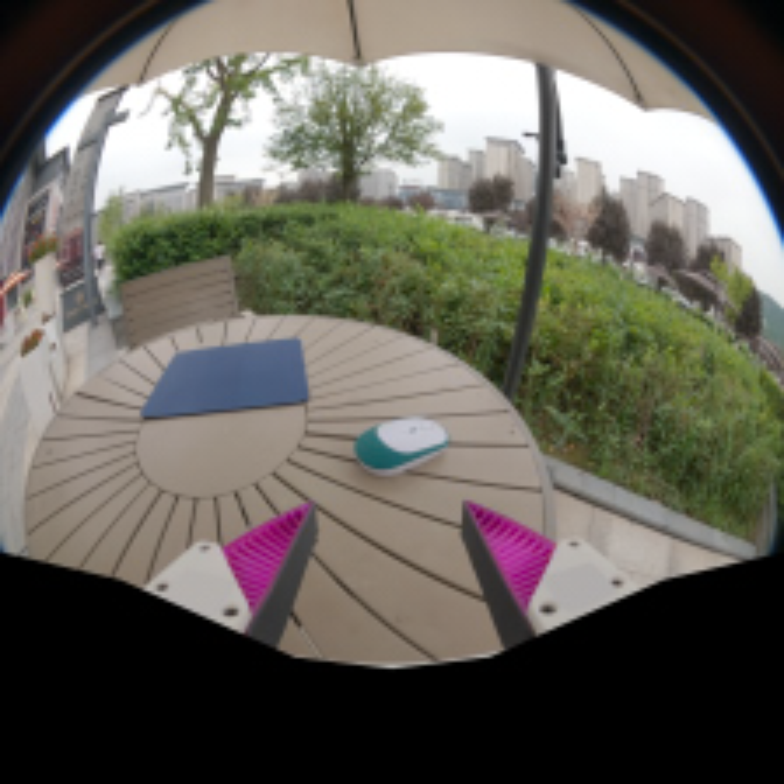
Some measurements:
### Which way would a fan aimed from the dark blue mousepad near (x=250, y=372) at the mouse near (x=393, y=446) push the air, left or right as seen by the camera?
right

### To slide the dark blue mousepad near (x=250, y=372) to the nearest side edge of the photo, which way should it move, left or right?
left

